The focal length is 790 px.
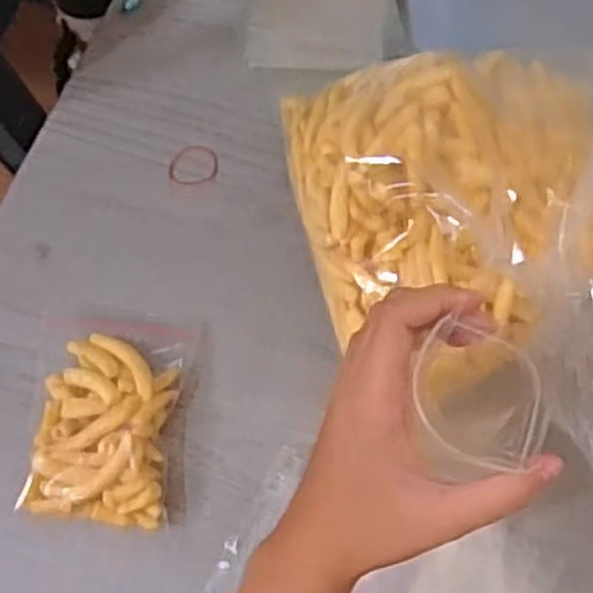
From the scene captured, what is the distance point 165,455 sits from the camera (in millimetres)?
496

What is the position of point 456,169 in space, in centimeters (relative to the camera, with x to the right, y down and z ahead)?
(9.9, -7.8, 48.1)

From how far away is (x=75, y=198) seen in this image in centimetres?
58.4

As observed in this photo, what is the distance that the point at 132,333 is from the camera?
530mm

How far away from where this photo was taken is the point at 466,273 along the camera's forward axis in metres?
0.451

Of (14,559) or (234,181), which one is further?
(234,181)

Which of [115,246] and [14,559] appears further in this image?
[115,246]

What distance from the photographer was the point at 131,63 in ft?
2.043

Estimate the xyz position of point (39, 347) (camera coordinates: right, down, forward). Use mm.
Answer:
(-162, 33, 527)

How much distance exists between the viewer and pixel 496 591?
442mm

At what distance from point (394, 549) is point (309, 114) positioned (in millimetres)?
309

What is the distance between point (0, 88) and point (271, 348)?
0.920 feet

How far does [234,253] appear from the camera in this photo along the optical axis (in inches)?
21.60

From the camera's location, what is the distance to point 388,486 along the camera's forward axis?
0.987ft

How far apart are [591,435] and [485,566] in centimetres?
12.9

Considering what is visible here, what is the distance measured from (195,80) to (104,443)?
279 mm

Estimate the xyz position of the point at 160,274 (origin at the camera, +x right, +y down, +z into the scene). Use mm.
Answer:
(-90, -15, 551)

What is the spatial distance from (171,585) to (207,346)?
0.483 ft

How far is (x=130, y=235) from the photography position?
1.860 feet

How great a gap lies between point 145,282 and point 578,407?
30.5 cm
